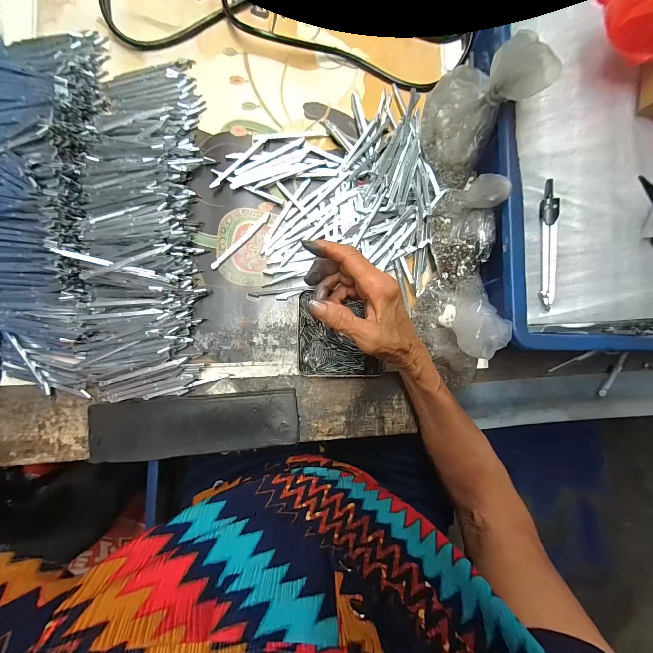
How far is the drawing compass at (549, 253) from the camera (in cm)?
26.5
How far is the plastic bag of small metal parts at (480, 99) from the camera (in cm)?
28.1
